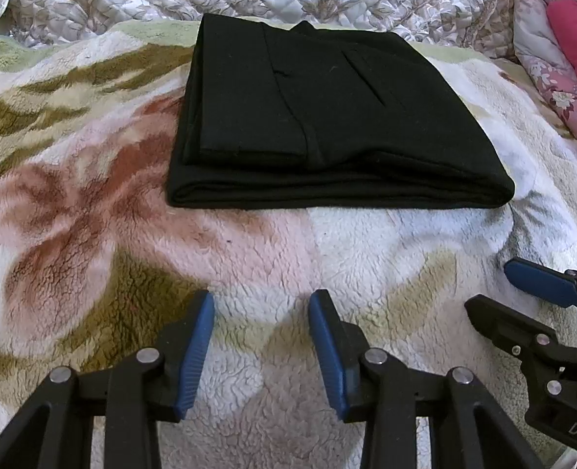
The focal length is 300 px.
The spot at pixel (379, 64) is at a depth of 19.1 cm.
From where the picture was taken, the spot at pixel (297, 77) is about 16.5 cm away.
Seen from the camera, the spot at pixel (63, 169) lies at a depth of 15.6 cm.
Of the spot at pixel (32, 401) and the spot at pixel (265, 73), the one farther from the camera is the spot at pixel (265, 73).
